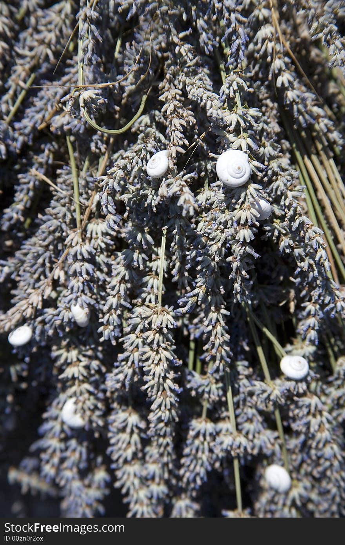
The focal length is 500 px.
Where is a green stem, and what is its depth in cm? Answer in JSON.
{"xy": [269, 381], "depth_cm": 22.1}
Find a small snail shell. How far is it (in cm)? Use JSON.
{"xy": [233, 168], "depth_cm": 17.4}
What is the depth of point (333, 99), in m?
0.224
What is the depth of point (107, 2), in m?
0.199
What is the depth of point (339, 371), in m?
0.224
